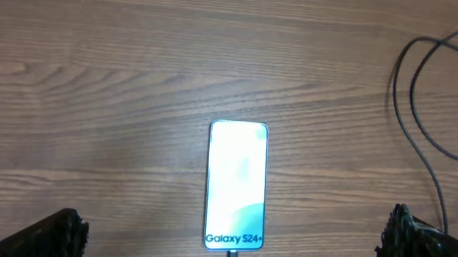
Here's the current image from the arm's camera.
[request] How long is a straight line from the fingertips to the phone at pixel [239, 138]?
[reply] My estimate: 31.8 cm.
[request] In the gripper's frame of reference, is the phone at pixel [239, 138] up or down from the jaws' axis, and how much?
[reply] It's 13.6 cm down in the gripper's frame.
